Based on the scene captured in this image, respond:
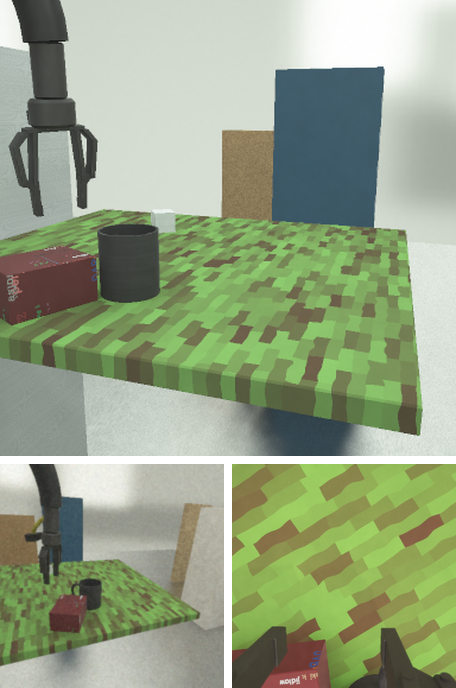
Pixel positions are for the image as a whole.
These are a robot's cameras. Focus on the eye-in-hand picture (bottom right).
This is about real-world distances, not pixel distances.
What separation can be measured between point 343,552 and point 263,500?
104 mm

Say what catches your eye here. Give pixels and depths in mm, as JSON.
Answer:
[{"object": "box", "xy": [289, 683], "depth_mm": 185}]

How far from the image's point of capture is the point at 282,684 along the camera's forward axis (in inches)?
7.29

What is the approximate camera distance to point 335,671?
25.0 centimetres

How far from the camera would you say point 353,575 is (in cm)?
23.8

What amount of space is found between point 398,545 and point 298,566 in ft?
0.384

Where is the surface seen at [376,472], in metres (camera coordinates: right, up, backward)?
(0.036, 0.116, -0.225)

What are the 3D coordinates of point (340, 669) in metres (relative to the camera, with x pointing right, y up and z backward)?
(-0.004, -0.112, -0.250)

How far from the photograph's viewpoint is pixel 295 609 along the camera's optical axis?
244 mm

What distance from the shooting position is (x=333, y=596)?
9.49 inches

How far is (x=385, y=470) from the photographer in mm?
225

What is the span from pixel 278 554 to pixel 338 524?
76mm

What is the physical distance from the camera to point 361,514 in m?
0.230

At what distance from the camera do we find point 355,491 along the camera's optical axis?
0.228m

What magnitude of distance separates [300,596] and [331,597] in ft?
0.115
